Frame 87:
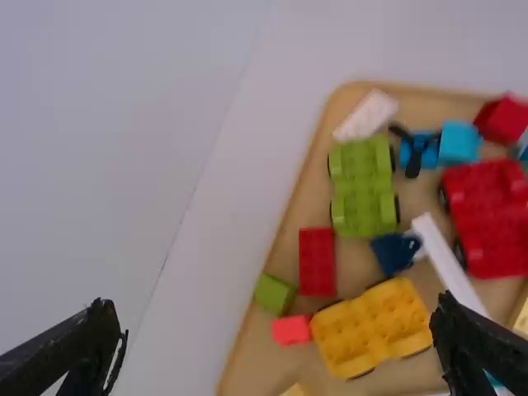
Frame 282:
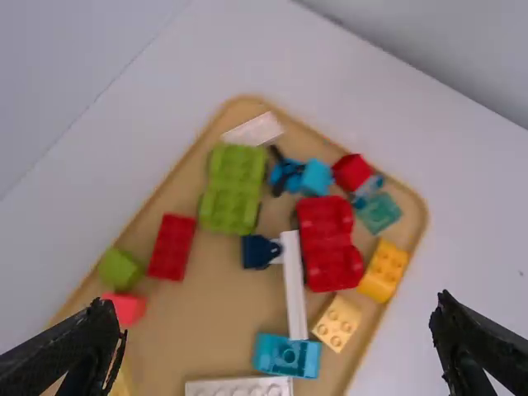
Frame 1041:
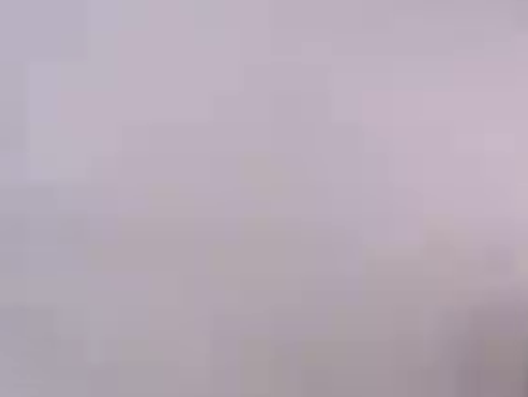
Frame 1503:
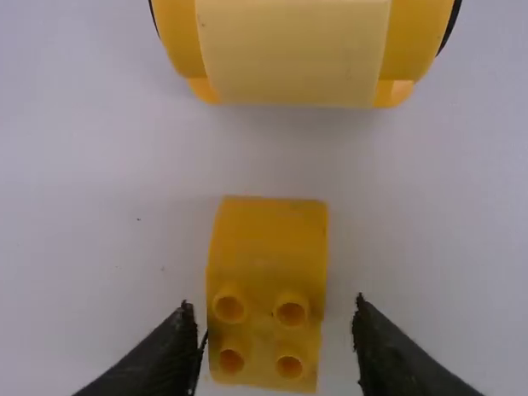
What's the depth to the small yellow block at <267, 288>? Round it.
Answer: 3 in
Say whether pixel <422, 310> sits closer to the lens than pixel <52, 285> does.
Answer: Yes
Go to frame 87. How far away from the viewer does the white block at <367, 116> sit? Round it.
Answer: 10 in
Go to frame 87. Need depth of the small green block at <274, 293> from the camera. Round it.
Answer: 10 in
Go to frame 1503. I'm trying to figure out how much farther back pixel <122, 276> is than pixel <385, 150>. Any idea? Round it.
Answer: 1 in
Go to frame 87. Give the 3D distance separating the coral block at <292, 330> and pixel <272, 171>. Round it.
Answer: 6 in
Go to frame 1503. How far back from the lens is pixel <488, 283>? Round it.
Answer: 4 in
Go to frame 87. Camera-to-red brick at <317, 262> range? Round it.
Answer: 10 in
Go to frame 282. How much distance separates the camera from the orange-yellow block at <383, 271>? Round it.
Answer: 13 in
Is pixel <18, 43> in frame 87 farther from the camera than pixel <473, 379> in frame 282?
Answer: Yes
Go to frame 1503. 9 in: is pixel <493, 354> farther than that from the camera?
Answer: No
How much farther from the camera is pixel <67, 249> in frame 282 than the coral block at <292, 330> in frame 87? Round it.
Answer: 4 in
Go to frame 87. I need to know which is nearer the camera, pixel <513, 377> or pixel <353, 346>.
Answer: Pixel <513, 377>
